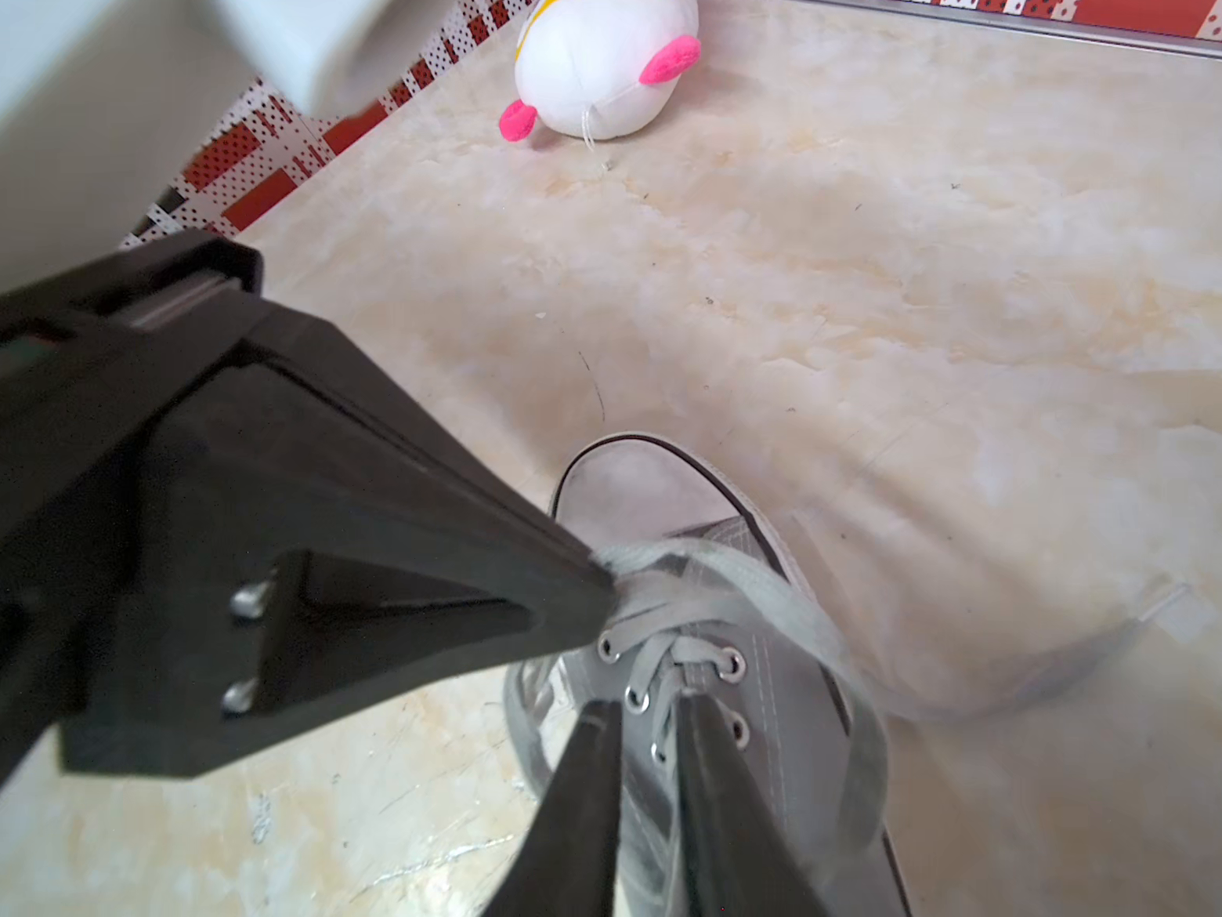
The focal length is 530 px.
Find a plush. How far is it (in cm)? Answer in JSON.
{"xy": [608, 43], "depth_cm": 31.4}
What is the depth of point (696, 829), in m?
0.069
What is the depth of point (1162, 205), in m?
0.241
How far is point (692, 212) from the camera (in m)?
0.319
